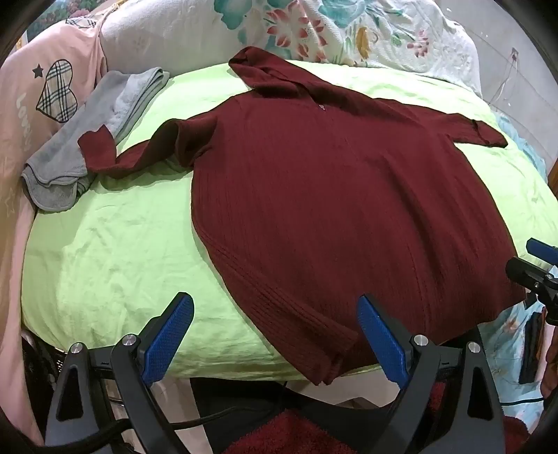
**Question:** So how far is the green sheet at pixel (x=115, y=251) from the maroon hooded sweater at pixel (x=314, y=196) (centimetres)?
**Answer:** 25.7 centimetres

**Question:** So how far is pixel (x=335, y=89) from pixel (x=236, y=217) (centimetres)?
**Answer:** 35.6 centimetres

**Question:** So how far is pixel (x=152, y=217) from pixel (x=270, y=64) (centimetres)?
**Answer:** 48.3 centimetres

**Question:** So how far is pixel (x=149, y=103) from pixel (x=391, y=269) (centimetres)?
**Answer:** 64.1 centimetres

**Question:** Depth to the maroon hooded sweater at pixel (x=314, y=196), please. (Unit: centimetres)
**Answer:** 24.2 centimetres

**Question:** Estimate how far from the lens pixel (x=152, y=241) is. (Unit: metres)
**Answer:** 0.225 metres

